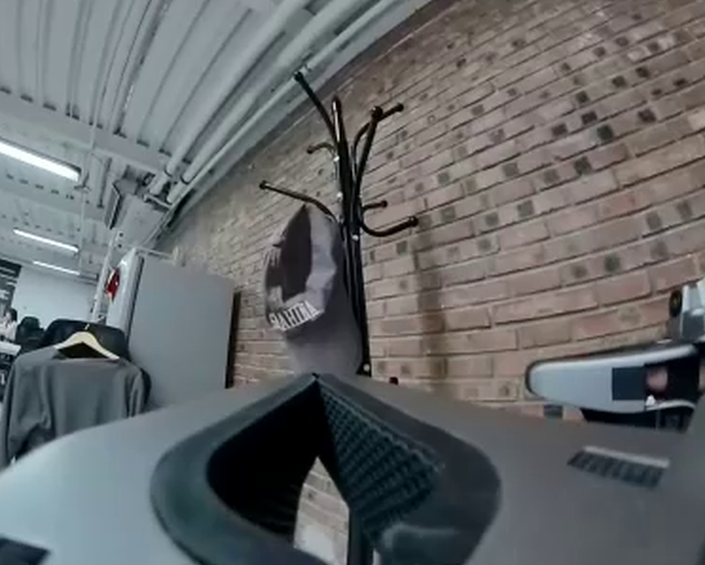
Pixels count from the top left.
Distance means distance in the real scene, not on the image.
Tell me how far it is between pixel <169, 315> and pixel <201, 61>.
169.6 cm.

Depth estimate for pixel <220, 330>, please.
133.5 cm.

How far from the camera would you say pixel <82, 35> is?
94.1 cm.

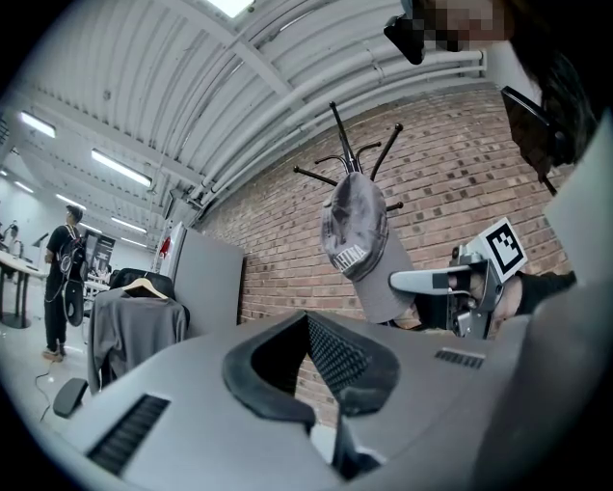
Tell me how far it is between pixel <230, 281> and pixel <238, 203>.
112.6 cm.

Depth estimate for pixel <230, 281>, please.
102.5 cm.

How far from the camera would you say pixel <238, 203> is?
173.6 cm.

